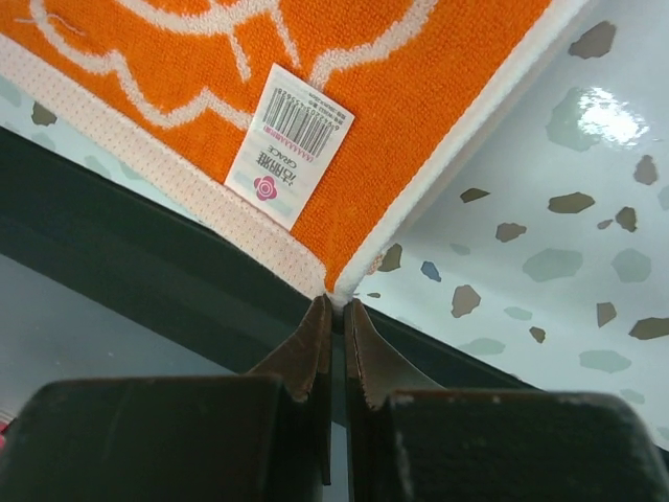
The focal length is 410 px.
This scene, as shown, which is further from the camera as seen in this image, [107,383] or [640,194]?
[640,194]

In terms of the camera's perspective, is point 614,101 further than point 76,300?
No

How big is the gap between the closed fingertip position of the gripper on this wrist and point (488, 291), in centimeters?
7.0

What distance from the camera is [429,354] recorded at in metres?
0.210

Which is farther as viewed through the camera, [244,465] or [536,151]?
[536,151]

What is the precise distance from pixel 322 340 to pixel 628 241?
11.6cm

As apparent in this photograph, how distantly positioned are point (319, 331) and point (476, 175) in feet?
0.268

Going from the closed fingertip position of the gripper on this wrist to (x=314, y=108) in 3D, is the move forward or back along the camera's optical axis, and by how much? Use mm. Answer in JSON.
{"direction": "back", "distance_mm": 18}

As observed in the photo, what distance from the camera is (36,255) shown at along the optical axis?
27.3 cm

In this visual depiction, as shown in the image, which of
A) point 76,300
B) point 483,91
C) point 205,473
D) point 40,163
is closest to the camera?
point 205,473

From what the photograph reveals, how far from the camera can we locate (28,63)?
0.156m

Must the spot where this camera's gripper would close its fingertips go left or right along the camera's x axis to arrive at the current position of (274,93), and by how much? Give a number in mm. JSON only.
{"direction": "left", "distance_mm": 21}

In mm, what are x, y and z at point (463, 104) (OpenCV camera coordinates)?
(34, -43, 116)

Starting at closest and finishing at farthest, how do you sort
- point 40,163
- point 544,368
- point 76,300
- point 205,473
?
point 205,473 → point 544,368 → point 40,163 → point 76,300

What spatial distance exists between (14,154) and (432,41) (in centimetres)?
22.6

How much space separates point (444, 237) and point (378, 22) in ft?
0.275

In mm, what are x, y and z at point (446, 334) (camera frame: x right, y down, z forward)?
(51, 37, 200)

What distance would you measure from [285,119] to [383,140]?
34 millimetres

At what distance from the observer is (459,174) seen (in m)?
0.147

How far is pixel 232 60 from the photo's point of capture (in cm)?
13.4

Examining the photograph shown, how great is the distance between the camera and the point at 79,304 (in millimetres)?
300

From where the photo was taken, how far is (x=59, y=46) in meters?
0.150

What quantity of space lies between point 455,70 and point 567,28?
3.0cm

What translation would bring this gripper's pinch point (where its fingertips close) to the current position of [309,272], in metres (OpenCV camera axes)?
(-0.011, -0.012, 0.003)

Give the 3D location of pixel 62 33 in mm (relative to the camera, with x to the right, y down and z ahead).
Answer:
(-102, -81, 148)

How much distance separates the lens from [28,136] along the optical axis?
20.8cm

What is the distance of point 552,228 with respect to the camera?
0.149 m
